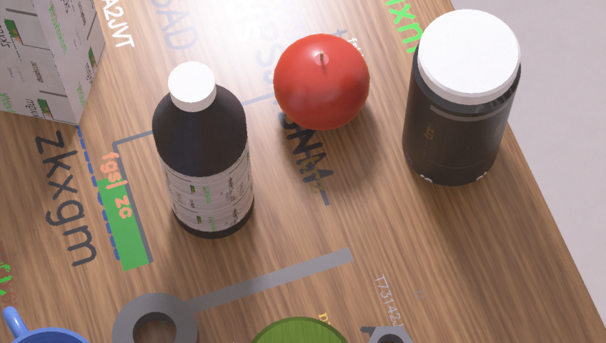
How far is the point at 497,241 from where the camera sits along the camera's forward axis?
95.4cm

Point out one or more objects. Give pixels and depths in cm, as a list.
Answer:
- jar [460, 96]: 84.6 cm

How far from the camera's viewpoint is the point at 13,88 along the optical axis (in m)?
0.963

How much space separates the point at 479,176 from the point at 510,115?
3.681 ft

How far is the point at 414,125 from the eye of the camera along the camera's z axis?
919mm

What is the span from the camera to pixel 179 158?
838mm

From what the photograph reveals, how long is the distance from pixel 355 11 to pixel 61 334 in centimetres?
37.7

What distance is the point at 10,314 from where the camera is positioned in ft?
2.811

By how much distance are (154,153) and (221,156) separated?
0.162 m

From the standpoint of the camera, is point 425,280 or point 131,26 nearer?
point 425,280

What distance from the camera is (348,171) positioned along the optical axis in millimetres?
980

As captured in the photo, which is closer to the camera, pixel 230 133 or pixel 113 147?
pixel 230 133

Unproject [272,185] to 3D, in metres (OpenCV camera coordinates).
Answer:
(-0.024, 0.011, 0.976)

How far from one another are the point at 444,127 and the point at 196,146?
0.592 ft

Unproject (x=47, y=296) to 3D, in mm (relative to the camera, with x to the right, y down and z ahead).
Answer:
(-192, 94, 938)

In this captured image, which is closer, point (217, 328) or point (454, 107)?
point (454, 107)

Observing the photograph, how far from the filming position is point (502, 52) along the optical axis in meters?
0.857

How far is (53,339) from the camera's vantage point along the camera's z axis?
0.853 m
